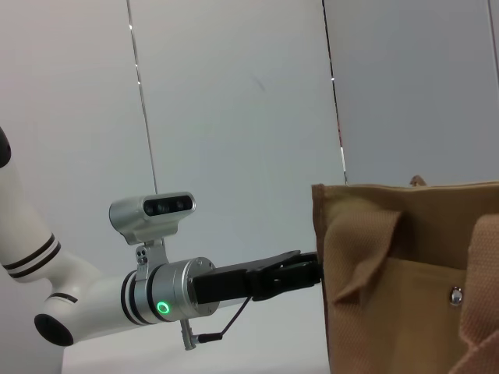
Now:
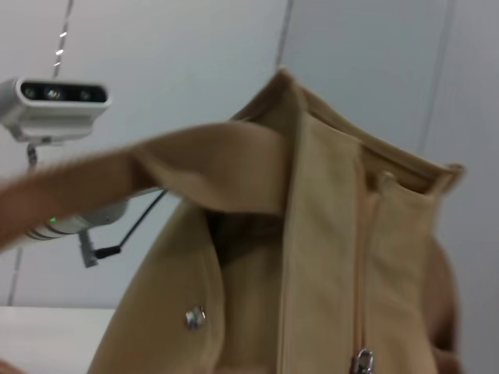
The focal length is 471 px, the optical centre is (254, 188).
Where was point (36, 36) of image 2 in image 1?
[120, 94]
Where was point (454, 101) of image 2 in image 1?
out of view
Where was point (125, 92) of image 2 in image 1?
[205, 114]
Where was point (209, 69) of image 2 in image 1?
[268, 68]
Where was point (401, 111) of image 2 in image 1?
[463, 36]
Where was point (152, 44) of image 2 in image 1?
[213, 64]
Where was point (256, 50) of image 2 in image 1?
[303, 34]
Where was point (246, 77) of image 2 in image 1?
[303, 62]
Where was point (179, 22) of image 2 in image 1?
[229, 37]
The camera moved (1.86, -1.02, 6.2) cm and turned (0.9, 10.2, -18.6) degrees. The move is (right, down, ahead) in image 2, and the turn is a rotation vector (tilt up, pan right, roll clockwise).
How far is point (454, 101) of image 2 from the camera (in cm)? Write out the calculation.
Match in image 1: out of view, so can't triangulate
Depth by eye ~ 62.5 cm
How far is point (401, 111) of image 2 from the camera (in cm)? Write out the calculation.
Match in image 1: (463, 36)
Lens distortion: small
Without the rotation = (463, 36) rotated by (-0.9, -10.2, 18.6) degrees = (403, 110)
Parallax in x = 403 - 401 = 2 px, too small to triangulate
Depth by eye ~ 68.7 cm
